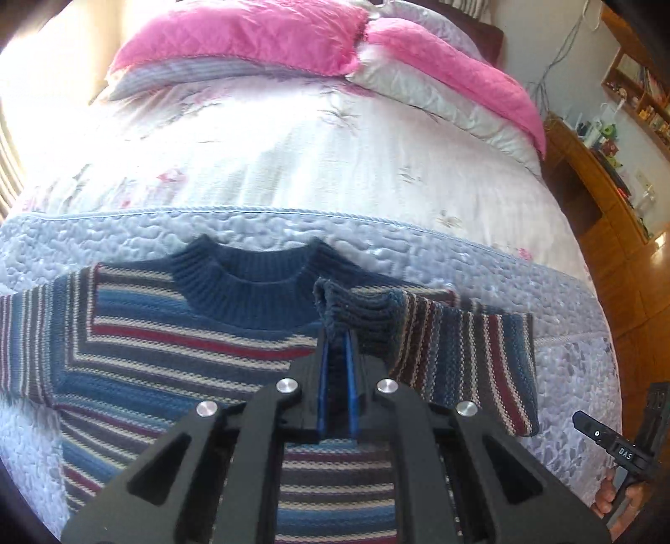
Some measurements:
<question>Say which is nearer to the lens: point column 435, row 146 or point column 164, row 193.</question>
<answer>point column 164, row 193</answer>
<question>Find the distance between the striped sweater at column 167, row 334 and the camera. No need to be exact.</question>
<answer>8 inches</answer>
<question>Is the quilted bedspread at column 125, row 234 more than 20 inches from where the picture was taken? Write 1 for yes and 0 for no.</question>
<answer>0</answer>
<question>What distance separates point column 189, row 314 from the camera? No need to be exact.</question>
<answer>9 inches</answer>
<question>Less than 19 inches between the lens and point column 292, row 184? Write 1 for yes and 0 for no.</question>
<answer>1</answer>
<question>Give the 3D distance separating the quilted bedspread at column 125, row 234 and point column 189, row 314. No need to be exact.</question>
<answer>6 inches</answer>
